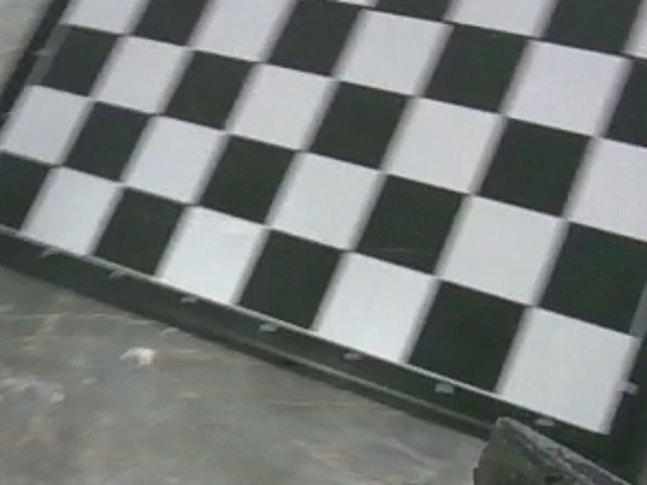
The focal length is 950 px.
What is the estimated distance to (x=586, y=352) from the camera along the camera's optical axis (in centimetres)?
33.6

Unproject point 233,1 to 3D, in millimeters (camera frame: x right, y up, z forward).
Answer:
(-42, 108, 436)

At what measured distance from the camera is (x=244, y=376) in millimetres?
378

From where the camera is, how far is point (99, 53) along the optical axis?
0.441 meters

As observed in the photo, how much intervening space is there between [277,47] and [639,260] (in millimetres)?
174

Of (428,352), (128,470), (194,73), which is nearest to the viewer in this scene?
(428,352)

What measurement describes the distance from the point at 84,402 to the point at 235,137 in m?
0.129

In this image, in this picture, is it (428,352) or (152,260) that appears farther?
(152,260)

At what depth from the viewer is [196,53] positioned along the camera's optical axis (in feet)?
1.402

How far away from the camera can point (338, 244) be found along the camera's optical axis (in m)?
0.373

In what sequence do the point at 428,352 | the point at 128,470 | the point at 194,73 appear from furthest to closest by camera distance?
1. the point at 194,73
2. the point at 128,470
3. the point at 428,352

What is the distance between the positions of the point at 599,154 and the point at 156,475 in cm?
20.8

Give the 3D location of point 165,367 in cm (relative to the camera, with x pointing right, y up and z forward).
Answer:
(-6.6, -5.2, 38.7)

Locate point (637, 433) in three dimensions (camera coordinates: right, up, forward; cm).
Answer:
(10.2, -6.3, 32.0)

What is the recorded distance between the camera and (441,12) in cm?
40.9

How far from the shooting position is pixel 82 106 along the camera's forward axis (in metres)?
0.429

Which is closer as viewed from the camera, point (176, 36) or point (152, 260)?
point (152, 260)

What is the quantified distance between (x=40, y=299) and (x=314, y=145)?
0.140 metres

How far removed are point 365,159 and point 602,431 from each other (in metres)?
0.138

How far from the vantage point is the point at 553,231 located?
1.172ft

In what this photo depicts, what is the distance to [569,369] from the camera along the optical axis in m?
0.334

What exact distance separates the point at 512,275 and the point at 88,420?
0.179m
